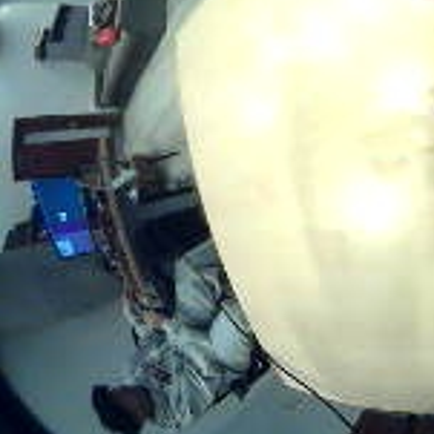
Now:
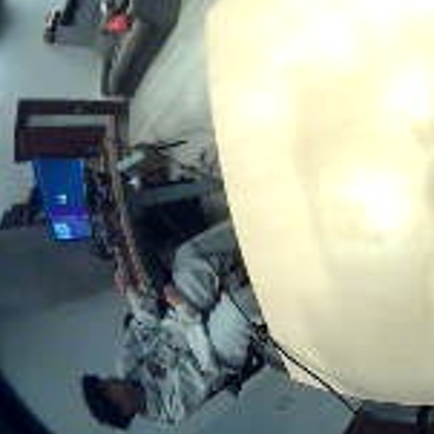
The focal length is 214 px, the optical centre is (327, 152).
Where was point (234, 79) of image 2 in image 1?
[207, 101]
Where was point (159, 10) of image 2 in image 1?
[146, 20]
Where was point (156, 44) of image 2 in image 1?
[146, 55]
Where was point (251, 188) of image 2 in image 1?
[231, 211]
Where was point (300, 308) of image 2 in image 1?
[288, 324]
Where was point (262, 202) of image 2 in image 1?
[243, 225]
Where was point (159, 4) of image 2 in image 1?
[145, 14]
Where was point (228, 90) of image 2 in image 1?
[203, 113]
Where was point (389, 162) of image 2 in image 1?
[358, 188]
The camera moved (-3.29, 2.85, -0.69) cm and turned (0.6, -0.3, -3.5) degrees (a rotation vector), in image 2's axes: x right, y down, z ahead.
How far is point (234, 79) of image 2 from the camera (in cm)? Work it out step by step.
Match in image 1: (207, 101)
Lens distortion: too large to triangulate
Depth by eye ≈ 31.0 cm
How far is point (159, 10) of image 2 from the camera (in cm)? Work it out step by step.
Match in image 1: (146, 20)
Lens distortion: too large to triangulate
Depth by eye ≈ 174.1 cm
